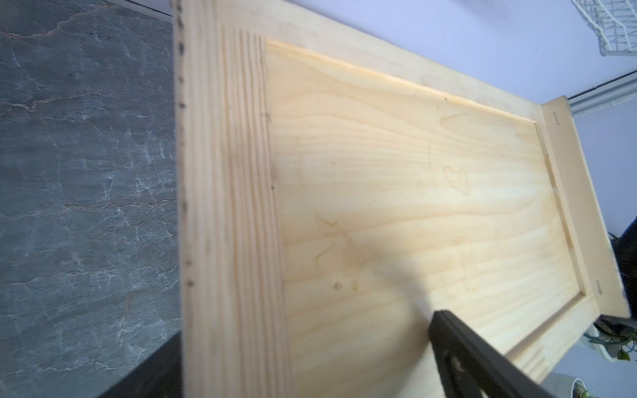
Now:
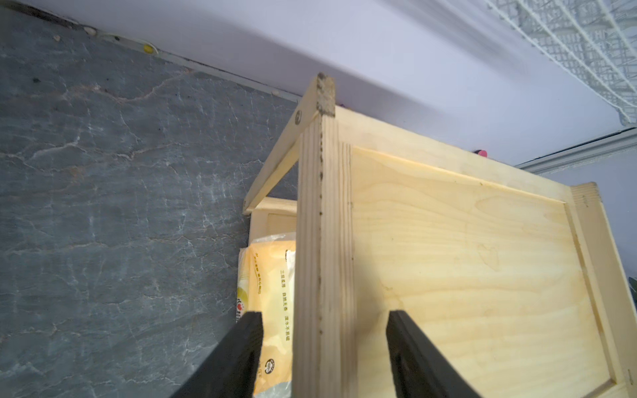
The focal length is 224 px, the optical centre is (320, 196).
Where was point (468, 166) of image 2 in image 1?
[430, 77]
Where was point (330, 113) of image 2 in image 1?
moved
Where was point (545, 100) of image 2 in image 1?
[525, 48]
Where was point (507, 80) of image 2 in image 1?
[485, 21]
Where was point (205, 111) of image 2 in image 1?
[133, 56]
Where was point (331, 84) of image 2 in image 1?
moved
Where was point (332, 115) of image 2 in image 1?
moved
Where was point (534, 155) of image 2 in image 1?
hidden
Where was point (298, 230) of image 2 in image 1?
moved
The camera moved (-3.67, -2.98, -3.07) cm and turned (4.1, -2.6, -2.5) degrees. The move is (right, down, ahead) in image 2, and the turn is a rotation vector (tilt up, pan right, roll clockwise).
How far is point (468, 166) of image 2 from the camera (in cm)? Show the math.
Match in image 1: (430, 77)
Lens distortion: small, but non-square pixels can throw off triangulation
Estimated depth ≈ 15.7 cm
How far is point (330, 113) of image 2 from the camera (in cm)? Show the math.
Match in image 1: it moved, so can't triangulate
Estimated depth ≈ 10.7 cm
